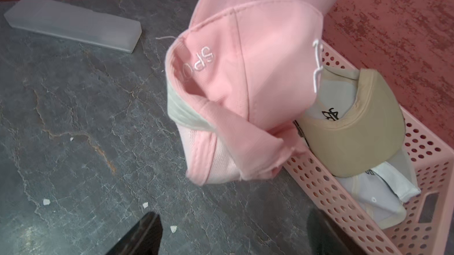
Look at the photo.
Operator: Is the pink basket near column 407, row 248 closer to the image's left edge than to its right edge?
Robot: no
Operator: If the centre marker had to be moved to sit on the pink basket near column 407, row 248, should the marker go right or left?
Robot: right
